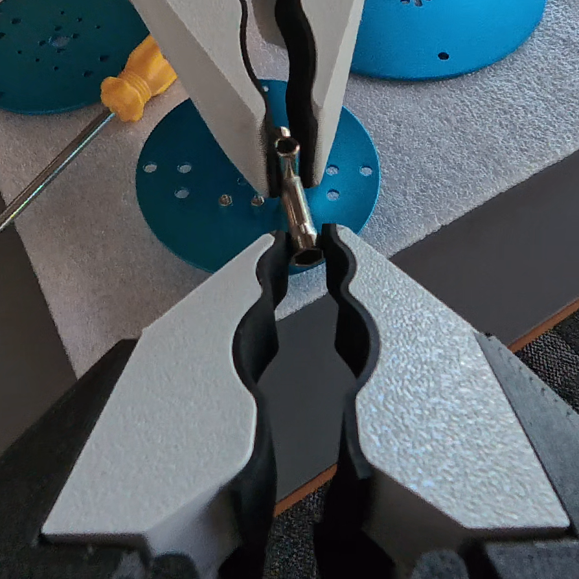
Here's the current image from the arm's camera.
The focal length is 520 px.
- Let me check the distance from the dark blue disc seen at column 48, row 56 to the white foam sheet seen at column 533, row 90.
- Approx. 0.198 metres
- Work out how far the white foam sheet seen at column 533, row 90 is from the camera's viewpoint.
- Approx. 0.197 metres
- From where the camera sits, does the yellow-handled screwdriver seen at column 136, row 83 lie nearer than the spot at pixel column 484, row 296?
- No
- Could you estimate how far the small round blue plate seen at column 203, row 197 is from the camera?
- Approx. 0.169 metres
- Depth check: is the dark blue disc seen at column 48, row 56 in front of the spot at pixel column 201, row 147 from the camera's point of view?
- No
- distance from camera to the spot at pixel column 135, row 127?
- Approx. 0.205 metres
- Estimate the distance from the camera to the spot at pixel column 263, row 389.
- Approx. 0.159 metres
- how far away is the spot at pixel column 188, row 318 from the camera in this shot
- Approx. 0.102 metres
